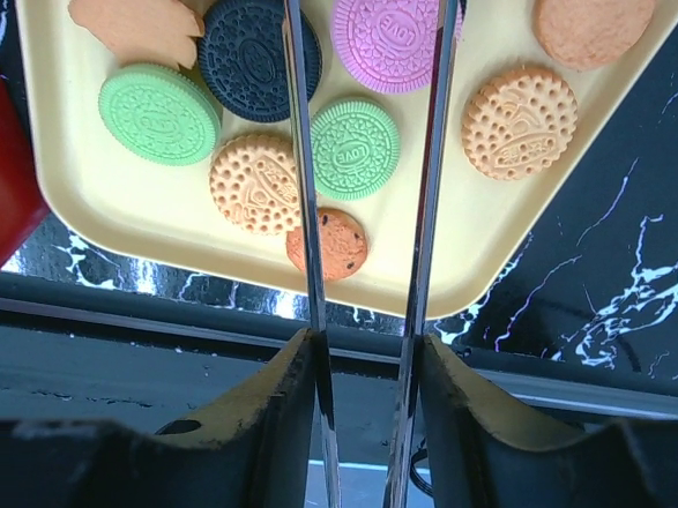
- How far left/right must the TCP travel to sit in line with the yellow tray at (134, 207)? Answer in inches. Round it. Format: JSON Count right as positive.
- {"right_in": -4}
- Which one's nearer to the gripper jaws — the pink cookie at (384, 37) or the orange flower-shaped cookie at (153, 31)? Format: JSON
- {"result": "pink cookie"}
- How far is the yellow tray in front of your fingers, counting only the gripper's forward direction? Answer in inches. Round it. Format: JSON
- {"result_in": 3}
